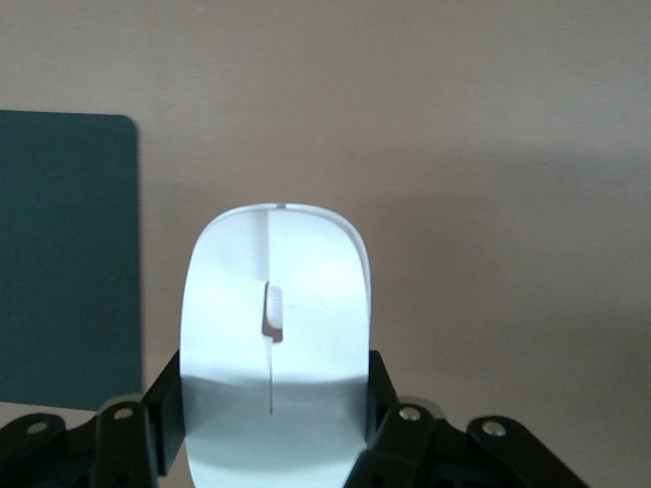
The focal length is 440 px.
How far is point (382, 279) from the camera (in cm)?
28.5
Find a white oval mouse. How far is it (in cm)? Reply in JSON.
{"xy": [274, 333], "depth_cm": 12.9}
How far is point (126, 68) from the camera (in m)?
0.27
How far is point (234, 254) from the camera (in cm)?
13.1
